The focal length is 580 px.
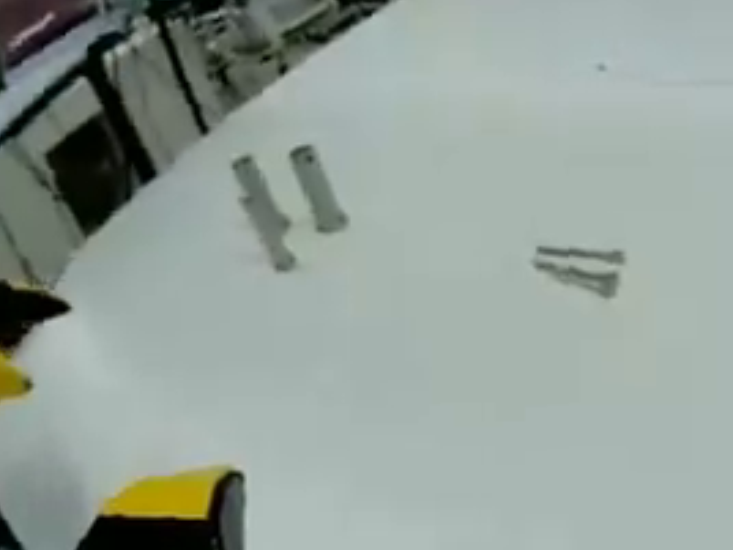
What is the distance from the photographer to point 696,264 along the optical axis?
1.001 feet

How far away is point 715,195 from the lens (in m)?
0.350

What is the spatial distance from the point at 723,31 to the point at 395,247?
580mm

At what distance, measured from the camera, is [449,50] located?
0.844m

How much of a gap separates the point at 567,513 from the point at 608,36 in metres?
0.700

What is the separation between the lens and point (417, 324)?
0.351 metres

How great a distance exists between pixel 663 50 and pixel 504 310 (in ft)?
1.643

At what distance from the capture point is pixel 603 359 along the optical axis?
0.276 meters

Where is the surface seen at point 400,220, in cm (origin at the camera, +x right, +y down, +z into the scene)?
(2.7, -4.3, 45.8)

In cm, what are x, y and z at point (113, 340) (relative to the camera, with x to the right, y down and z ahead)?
(-21.8, 5.7, 45.6)

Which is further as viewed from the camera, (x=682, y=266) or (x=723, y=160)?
(x=723, y=160)

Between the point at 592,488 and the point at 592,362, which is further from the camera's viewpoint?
the point at 592,362

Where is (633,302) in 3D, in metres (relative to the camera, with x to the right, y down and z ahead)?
(0.148, 0.017, 0.300)

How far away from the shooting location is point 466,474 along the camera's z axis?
25.3 cm

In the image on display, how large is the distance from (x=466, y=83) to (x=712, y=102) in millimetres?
313

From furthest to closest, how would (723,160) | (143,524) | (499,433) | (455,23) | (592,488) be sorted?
(455,23) > (723,160) > (499,433) > (592,488) > (143,524)

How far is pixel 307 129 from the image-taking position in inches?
28.00

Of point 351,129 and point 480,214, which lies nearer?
point 480,214

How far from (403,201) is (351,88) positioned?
0.391 meters

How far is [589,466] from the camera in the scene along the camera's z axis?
0.232m

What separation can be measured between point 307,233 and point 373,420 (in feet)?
0.731

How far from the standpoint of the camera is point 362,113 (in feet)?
2.317

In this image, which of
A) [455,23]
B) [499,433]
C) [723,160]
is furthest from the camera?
[455,23]
